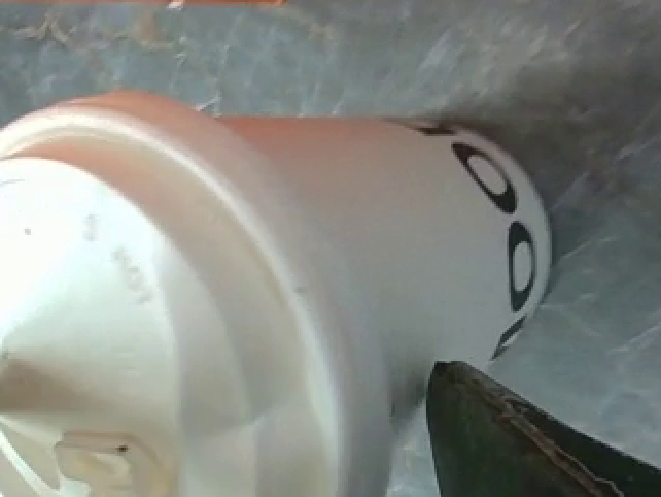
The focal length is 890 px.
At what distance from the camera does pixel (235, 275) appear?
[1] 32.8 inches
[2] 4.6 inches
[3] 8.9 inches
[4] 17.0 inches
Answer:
2
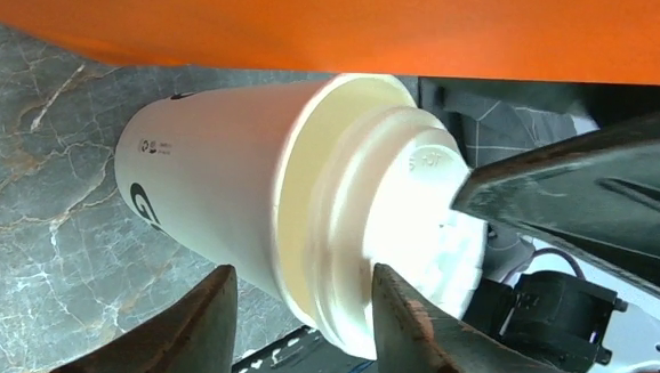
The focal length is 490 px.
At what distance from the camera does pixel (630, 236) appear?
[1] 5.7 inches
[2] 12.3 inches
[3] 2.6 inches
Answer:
1
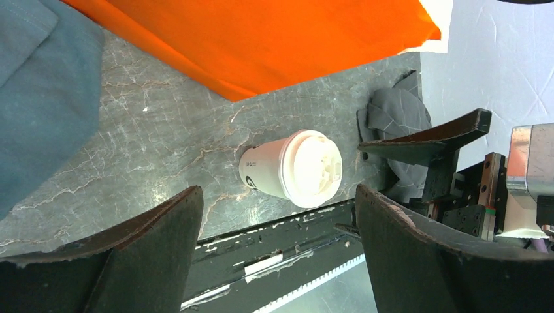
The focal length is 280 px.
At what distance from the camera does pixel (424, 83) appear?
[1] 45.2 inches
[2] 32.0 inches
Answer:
2
